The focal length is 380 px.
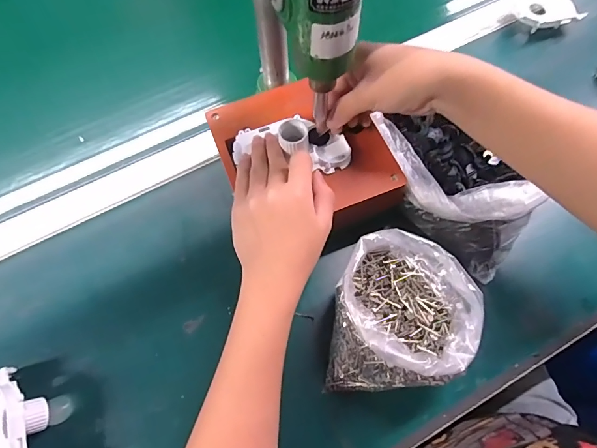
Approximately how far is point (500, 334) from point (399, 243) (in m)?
0.15

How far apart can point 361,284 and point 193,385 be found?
0.18 m

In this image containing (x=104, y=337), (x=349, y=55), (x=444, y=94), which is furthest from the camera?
(x=104, y=337)

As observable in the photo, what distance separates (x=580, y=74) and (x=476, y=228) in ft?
0.99

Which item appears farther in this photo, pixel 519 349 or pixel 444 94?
pixel 519 349

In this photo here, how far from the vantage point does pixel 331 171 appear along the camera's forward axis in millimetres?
355

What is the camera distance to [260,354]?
0.964ft

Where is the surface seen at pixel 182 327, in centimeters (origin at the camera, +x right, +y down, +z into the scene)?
(-11.3, 10.1, 37.4)

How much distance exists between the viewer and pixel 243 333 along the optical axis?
0.30 meters

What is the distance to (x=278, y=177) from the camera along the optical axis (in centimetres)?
32.2

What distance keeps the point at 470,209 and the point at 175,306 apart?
0.30 metres

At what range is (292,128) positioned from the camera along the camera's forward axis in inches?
13.62

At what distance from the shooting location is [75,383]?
35.6 centimetres

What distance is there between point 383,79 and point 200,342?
28.5cm

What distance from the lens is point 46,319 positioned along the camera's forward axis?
38.7cm

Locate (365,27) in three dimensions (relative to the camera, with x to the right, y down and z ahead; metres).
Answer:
(0.161, -0.474, 0.933)

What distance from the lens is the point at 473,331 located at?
0.952 ft

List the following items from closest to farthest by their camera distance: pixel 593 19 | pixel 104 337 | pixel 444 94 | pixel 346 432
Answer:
pixel 444 94 → pixel 346 432 → pixel 104 337 → pixel 593 19

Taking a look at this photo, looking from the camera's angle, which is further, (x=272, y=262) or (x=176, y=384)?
(x=176, y=384)

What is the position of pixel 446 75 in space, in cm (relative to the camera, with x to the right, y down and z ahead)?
(10.9, -10.9, 28.4)

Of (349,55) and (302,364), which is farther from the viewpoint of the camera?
(302,364)

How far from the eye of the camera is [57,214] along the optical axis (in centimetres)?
59.1

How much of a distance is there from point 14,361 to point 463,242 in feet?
1.45
